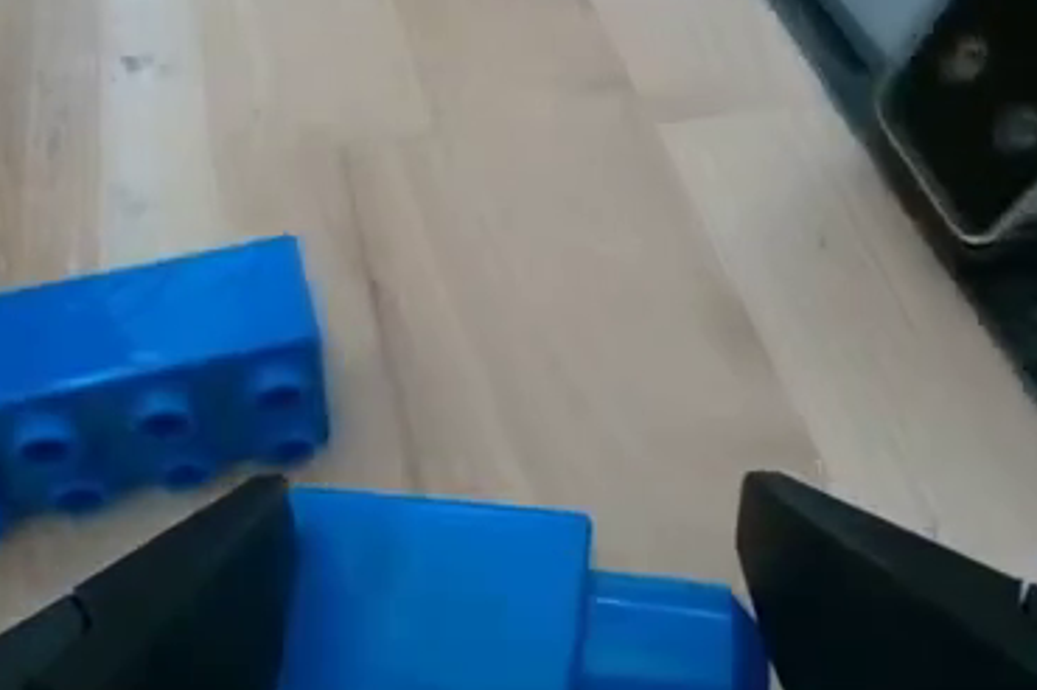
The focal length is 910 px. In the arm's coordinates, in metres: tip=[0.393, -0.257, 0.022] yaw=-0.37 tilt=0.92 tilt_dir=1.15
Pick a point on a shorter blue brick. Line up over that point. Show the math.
Shorter blue brick: at (461, 654)
Going straight down, the gripper lands at: (508, 504)
Offset right in the image ≈ -0.007 m
Offset up in the image ≈ -0.019 m
Image right, in the arm's axes = (cos(yaw), sin(yaw)) = (cos(-0.37), sin(-0.37)) = (0.932, -0.362)
Image up, in the arm's axes = (-sin(yaw), cos(yaw)) = (0.362, 0.932)
Move = offset right × image right + offset up × image up = -0.007 × (0.932, -0.362) + (-0.019) × (0.362, 0.932) = (-0.013, -0.015) m
Target = tip + move = (0.393, -0.257) + (-0.013, -0.015) = (0.380, -0.272) m
Distance to move = √((-0.013)² + (-0.015)²) = 0.01985 m
Lined up before the move (within 0.02 m)? 0.01985 < 0.02, so yes
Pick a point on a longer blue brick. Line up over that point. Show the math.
Longer blue brick: at (85, 380)
Going straight down, the gripper lands at: (508, 504)
Offset right in the image ≈ -0.055 m
Offset up in the image ≈ 0.016 m
Image right, in the arm's axes = (cos(yaw), sin(yaw)) = (cos(-0.37), sin(-0.37)) = (0.932, -0.362)
Image up, in the arm's axes = (-sin(yaw), cos(yaw)) = (0.362, 0.932)
Move = offset right × image right + offset up × image up = -0.055 × (0.932, -0.362) + 0.016 × (0.362, 0.932) = (-0.045, 0.035) m
Target = tip + move = (0.393, -0.257) + (-0.045, 0.035) = (0.348, -0.222) m
Distance to move = √((-0.045)² + 0.035²) = 0.057 m
Lined up before the move (within 0.02 m)? 0.057 ≥ 0.02, so no
